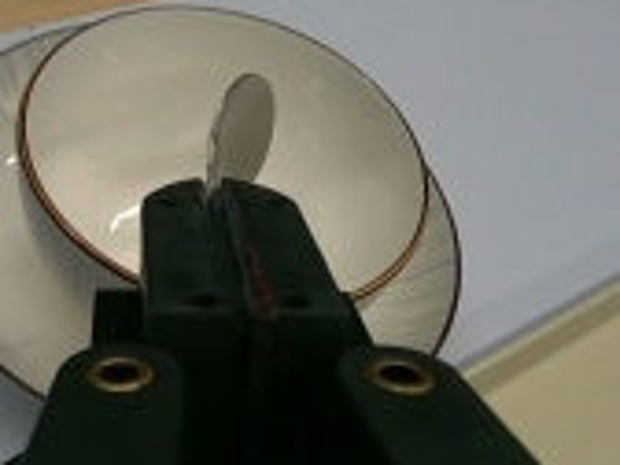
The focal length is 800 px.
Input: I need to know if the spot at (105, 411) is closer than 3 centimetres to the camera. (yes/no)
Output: no
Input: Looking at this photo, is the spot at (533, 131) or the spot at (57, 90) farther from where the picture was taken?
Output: the spot at (533, 131)
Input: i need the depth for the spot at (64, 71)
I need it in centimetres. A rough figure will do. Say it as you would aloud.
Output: twenty-three centimetres
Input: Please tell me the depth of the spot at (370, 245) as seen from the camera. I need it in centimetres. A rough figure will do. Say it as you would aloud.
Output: twenty-three centimetres
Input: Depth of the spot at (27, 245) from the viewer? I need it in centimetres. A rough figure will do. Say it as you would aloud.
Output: twenty-six centimetres
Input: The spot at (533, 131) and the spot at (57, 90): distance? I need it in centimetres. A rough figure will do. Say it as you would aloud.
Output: twenty-four centimetres
